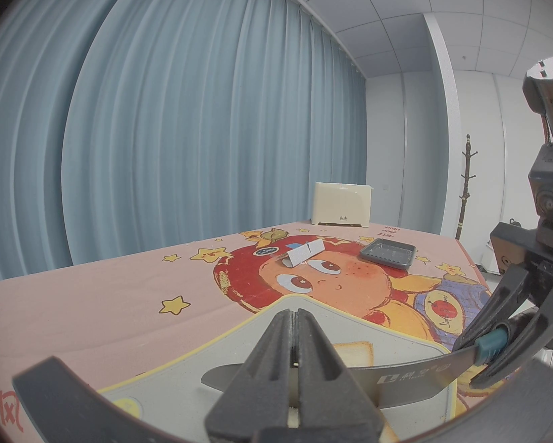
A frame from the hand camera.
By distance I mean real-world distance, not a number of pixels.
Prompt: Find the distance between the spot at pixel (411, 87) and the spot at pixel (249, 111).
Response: 247.7 cm

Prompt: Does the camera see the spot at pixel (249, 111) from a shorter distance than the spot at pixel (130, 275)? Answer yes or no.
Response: no

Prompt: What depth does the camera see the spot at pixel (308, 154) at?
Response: 143.2 cm

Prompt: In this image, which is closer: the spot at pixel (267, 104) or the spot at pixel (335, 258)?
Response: the spot at pixel (335, 258)

